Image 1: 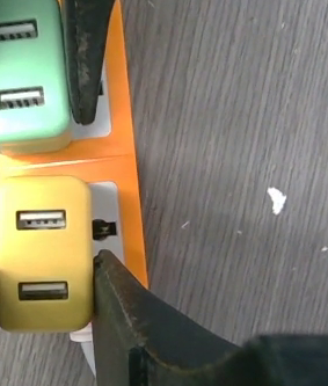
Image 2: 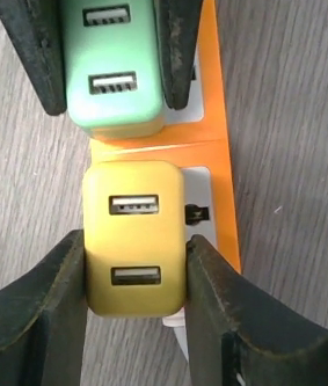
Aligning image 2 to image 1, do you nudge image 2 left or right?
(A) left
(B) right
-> A
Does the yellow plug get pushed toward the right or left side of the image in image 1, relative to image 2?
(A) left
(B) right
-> A
